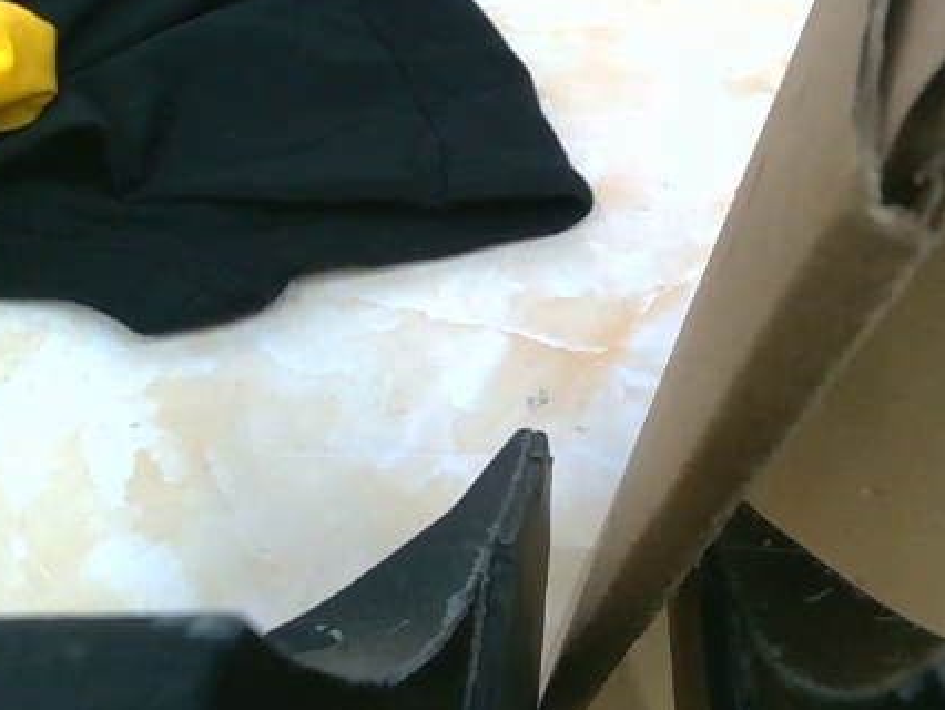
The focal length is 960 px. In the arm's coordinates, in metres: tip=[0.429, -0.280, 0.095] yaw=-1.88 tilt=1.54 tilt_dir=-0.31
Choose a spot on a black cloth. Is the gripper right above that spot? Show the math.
Black cloth: at (293, 127)
Where the gripper would land: (545, 636)
Gap right in the image: about -0.080 m
Gap up in the image: about 0.134 m
Image right, in the arm's axes = (cos(yaw), sin(yaw)) = (cos(-1.88), sin(-1.88)) = (-0.304, -0.953)
Image up, in the arm's axes = (-sin(yaw), cos(yaw)) = (0.953, -0.304)
Move = gap right * image right + gap up * image up = -0.080 * (-0.304, -0.953) + 0.134 * (0.953, -0.304) = (0.152, 0.036) m
Target = tip + move = (0.429, -0.280) + (0.152, 0.036) = (0.581, -0.244) m
Length of the move = sqrt(0.152^2 + 0.036^2) = 0.156 m
Lined up (within 0.02 m)? 0.156 >= 0.02, so no
